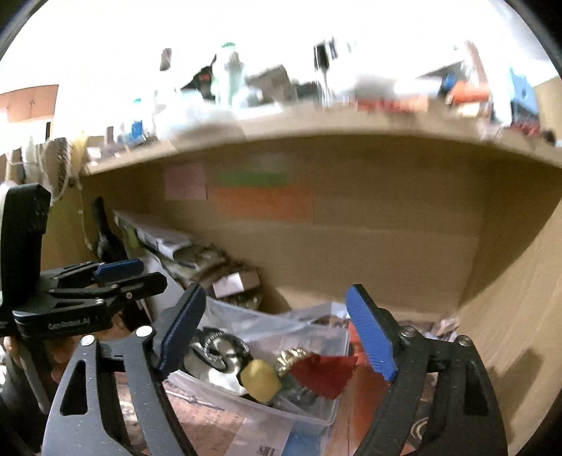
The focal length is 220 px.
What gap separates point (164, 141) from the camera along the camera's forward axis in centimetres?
18.4

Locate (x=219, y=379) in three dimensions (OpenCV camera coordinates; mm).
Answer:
(-77, 199, 239)

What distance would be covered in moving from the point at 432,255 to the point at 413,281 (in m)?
0.060

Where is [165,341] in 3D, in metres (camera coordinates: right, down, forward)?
(-0.043, 0.042, 0.068)

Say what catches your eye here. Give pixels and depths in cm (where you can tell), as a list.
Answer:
- scrunchie [218,347]: 27.0 cm
- box [316,417]

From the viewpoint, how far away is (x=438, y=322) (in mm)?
313

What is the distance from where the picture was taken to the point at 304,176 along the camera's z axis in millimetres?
361

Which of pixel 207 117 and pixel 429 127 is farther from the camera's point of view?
pixel 207 117

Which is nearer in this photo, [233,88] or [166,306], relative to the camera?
[233,88]

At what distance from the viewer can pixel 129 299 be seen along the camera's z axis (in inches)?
5.24

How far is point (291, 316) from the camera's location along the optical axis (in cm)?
38.0

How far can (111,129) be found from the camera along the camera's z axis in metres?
0.294

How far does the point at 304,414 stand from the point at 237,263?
12.86 inches

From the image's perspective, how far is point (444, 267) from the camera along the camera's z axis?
0.976 ft

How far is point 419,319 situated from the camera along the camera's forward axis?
338mm

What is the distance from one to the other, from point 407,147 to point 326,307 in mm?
327

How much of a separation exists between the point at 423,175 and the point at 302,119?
0.260 meters

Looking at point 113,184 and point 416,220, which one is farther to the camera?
point 113,184
